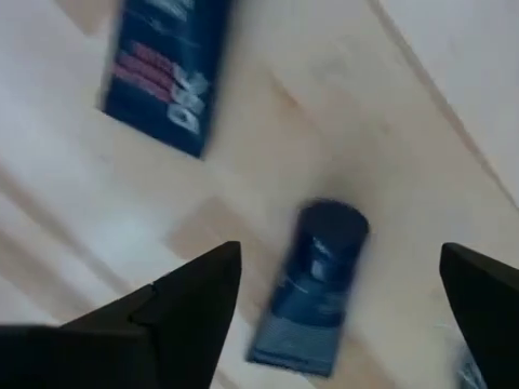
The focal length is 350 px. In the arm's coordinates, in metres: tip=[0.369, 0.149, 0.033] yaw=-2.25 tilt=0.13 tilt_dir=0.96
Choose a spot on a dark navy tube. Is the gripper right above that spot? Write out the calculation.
Dark navy tube: pixel (314, 283)
Going straight down, the gripper lands at: (344, 221)
Gap right in the picture ≈ -0.010 m
Gap up in the picture ≈ -0.024 m
Picture right, in the arm's axes = (cos(yaw), sin(yaw)) = (cos(-2.25), sin(-2.25)) = (-0.628, -0.778)
Picture up, in the arm's axes = (-sin(yaw), cos(yaw)) = (0.778, -0.628)
Move = gap right · picture right + gap up · picture up = -0.010 · (-0.628, -0.778) + (-0.024) · (0.778, -0.628) = (-0.012, 0.023) m
Target = tip + move = (0.369, 0.149) + (-0.012, 0.023) = (0.357, 0.172) m
Distance to move = √((-0.012)² + 0.023²) = 0.026 m
Lined up (within 0.02 m)? 0.026 ≥ 0.02, so no
